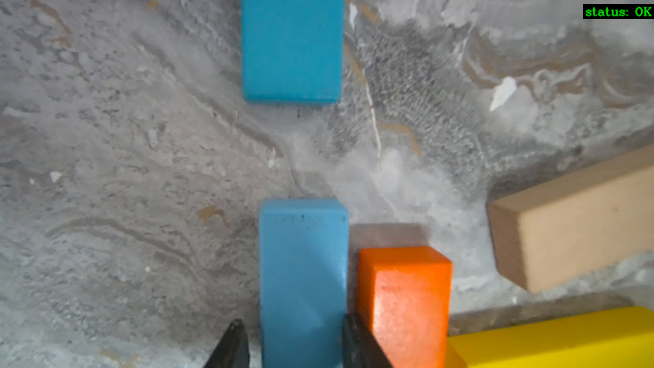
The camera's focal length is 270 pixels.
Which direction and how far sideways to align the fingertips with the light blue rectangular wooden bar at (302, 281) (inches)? Right: 0.1 in
